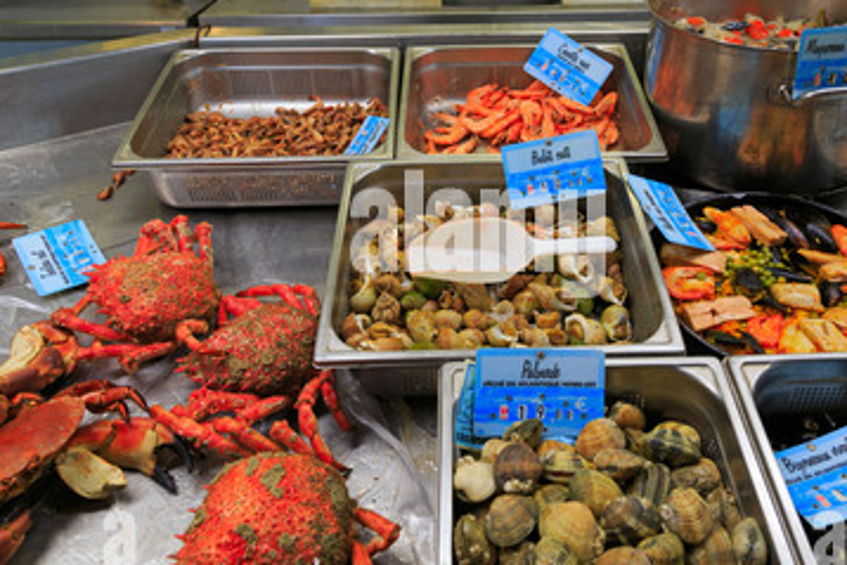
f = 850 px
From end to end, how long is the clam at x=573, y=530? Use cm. 5.4 centimeters
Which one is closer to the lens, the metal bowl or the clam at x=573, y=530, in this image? The clam
